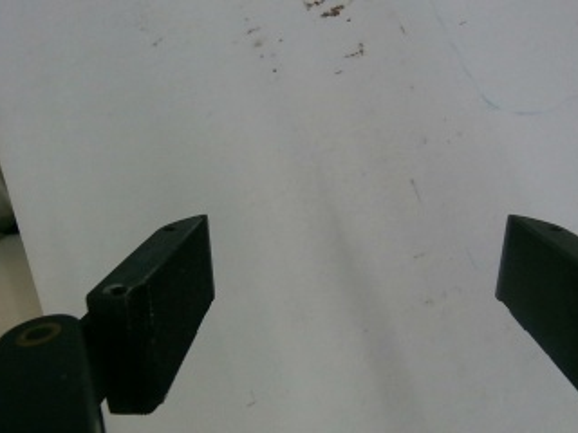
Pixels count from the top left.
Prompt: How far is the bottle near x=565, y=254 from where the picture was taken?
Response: I can't answer that: there isn't a bottle in the photo.

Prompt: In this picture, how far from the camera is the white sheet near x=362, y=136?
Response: Looks like 23.8 centimetres.

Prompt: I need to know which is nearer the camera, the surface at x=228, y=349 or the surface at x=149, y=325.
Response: Looks like the surface at x=149, y=325.

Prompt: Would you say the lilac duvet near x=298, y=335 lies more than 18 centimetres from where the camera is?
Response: This image doesn't seem to have a lilac duvet in it.

